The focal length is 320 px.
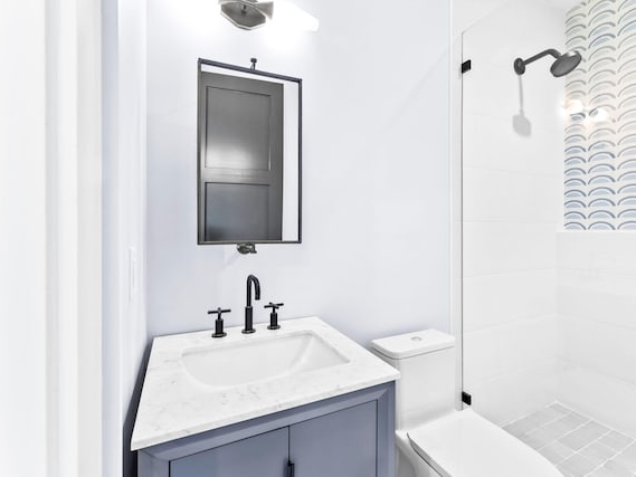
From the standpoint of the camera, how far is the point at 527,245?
1.61 metres

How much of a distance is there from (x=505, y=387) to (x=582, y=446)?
0.36 meters

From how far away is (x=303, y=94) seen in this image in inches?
50.8

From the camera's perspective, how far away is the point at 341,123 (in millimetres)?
1359

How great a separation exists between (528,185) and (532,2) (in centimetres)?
91

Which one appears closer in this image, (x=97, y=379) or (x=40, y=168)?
(x=40, y=168)

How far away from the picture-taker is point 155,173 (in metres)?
1.10

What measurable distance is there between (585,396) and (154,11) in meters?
2.44

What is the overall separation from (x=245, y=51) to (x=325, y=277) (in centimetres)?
91

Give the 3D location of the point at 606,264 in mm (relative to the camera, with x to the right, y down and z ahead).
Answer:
(1366, 122, 1478)

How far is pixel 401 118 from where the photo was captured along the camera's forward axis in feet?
4.85

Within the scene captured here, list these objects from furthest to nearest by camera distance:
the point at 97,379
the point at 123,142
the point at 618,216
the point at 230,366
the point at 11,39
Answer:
the point at 618,216 > the point at 230,366 > the point at 123,142 > the point at 97,379 > the point at 11,39

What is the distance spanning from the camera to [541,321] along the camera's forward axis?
5.41 feet

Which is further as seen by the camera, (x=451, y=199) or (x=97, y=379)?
(x=451, y=199)

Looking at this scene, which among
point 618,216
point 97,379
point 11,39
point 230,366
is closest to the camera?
point 11,39

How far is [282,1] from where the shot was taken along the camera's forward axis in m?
1.20

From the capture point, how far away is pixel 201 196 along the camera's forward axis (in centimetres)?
111

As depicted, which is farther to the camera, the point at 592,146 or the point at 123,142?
the point at 592,146

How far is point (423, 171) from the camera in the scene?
1.53 m

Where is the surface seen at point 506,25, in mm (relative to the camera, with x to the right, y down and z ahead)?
(934, -1053, 1560)

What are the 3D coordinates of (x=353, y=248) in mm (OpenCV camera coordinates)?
(156, 44, 1391)

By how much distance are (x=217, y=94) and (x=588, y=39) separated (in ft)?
5.47

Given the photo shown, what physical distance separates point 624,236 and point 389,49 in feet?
4.41
